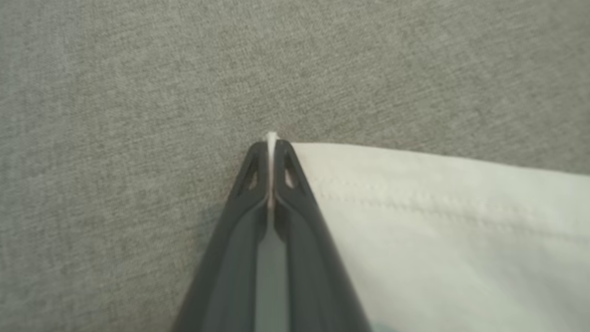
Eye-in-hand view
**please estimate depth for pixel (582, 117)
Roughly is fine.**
0.10m

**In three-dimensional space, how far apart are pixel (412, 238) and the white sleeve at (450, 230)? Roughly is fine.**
0.01m

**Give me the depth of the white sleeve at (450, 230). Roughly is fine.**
0.09m

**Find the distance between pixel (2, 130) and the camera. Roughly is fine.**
0.09m

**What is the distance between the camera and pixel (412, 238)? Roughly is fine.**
0.09m

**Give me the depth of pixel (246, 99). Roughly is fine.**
0.10m

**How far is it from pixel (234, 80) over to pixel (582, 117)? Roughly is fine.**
0.11m

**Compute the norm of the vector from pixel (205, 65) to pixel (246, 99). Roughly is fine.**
0.02m

